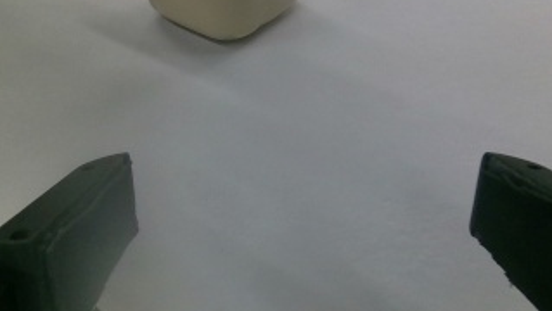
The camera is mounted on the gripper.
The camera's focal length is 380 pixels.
(1) Which is the more distant of the spot at (137, 56) and the spot at (324, 258)?
Solution: the spot at (137, 56)
(2) Which is the more distant of the spot at (151, 121) and the spot at (478, 258)?
Solution: the spot at (151, 121)
(3) Which is the more distant of the spot at (89, 128) and the spot at (71, 28)?
Solution: the spot at (71, 28)
(4) Camera distance of the spot at (547, 147) in inches?
Solution: 7in
(5) Can you measure the spot at (151, 121) to the spot at (324, 258) in inches?
Solution: 4in
(6) Please determine how far apart the spot at (71, 28) and the spot at (137, 56) are. Measure in inches.
Solution: 2in
